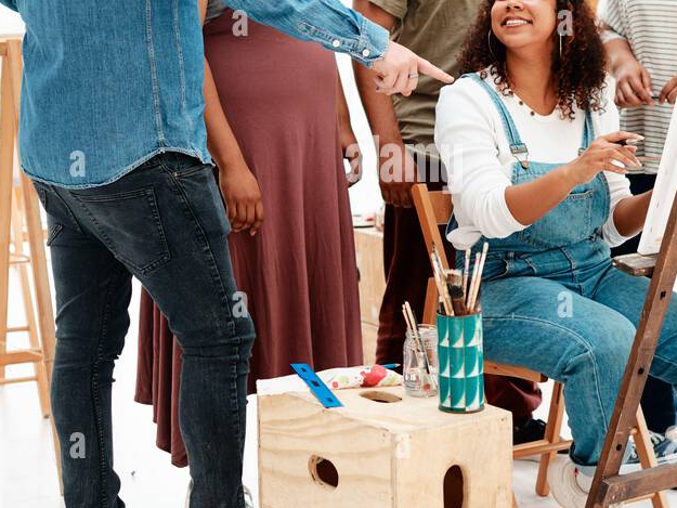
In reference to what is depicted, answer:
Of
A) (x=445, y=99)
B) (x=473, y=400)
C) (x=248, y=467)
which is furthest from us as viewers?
(x=248, y=467)

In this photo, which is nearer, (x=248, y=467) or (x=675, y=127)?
(x=675, y=127)

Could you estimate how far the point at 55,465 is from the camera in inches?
147

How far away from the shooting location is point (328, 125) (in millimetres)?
3135

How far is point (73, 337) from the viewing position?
2853 mm

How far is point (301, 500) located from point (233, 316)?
36 centimetres

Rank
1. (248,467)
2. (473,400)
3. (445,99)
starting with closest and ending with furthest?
1. (473,400)
2. (445,99)
3. (248,467)

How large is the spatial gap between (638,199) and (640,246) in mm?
446

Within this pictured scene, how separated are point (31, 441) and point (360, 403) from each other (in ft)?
5.64

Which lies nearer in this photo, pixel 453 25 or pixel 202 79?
pixel 202 79

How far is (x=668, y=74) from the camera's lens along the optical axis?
10.6 ft

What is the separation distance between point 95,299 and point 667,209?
42.3 inches

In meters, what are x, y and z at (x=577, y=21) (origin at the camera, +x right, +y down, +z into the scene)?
(0.48, -0.46, 2.99)

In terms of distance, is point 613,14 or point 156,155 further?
point 613,14

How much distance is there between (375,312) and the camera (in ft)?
12.7

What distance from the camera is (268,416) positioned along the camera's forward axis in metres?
2.59

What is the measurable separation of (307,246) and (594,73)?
684 millimetres

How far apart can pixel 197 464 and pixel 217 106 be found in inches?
26.7

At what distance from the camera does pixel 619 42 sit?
129 inches

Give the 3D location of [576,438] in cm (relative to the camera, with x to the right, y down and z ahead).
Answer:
(44, 34, 276)

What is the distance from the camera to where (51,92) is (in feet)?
8.58

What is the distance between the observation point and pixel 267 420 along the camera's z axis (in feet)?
8.52

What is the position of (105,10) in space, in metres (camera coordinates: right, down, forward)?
(-0.39, -0.41, 2.56)
